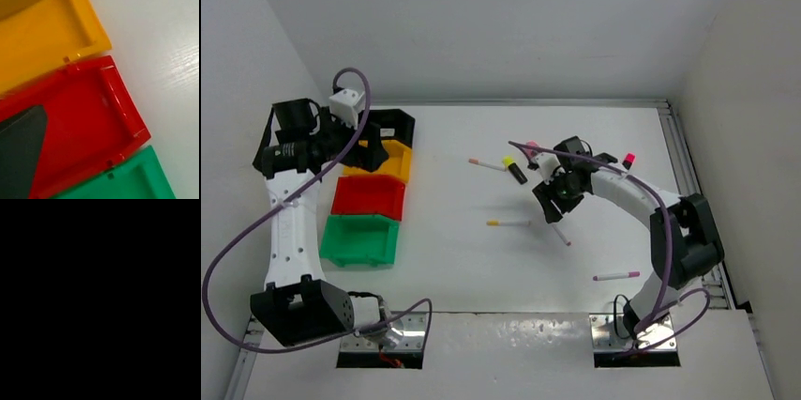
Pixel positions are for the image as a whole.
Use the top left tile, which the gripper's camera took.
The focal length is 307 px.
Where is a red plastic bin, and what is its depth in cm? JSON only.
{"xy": [67, 137], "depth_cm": 41.3}
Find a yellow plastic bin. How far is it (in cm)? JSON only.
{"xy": [12, 37], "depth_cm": 42.0}
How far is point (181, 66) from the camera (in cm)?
42.7
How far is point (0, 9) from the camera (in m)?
0.39
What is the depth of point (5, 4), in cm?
38.5
